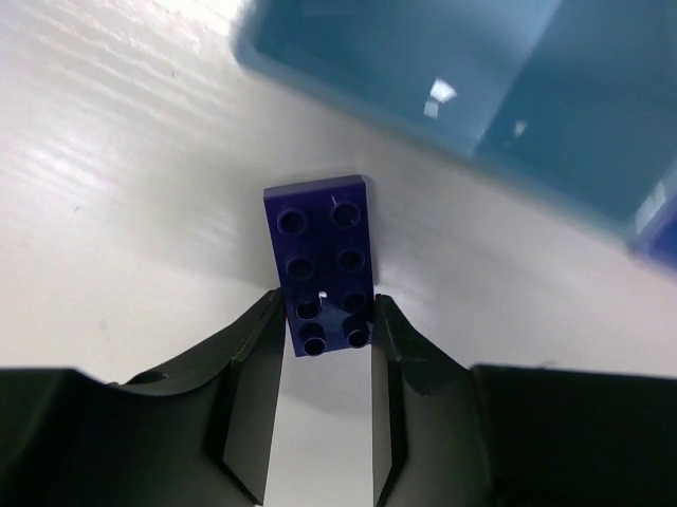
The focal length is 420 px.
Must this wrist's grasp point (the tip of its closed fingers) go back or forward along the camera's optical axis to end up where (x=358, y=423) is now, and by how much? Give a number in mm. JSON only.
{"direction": "forward", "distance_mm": 44}

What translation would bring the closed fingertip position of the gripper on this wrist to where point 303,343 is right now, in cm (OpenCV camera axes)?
(-0.7, 1.4, 0.0)

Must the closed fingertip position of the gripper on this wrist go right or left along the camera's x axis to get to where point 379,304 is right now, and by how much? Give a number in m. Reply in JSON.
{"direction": "right", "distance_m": 0.019}

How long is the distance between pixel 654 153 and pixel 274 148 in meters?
0.130

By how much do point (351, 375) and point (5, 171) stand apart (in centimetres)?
14.5

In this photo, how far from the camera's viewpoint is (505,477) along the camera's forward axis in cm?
3.0

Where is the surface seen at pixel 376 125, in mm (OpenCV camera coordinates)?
(12, -42, 133)

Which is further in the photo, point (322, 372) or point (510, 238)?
point (322, 372)

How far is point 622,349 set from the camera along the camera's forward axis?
186 mm

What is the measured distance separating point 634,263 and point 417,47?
0.124 metres

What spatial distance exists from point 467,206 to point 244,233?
79 mm

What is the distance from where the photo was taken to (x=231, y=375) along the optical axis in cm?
8.6

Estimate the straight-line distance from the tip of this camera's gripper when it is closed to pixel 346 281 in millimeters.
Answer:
13

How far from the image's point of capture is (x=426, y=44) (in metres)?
0.121

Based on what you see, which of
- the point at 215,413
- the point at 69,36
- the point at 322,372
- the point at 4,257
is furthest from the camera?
the point at 322,372

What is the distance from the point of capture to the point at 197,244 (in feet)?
0.480

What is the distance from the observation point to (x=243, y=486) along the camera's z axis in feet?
0.316

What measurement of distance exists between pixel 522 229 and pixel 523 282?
0.077 ft

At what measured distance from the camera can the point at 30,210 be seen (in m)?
0.136

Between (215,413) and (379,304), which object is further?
(379,304)

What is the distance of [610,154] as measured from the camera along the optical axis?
0.462 ft

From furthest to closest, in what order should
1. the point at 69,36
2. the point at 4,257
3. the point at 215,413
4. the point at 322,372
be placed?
the point at 322,372
the point at 4,257
the point at 69,36
the point at 215,413

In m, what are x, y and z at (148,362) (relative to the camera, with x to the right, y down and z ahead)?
(-0.077, 0.043, 0.168)

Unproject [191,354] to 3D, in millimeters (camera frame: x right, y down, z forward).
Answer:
(-32, 21, 91)

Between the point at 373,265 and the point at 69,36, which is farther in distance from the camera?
the point at 373,265

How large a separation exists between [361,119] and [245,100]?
3.6 centimetres

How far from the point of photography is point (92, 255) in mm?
145
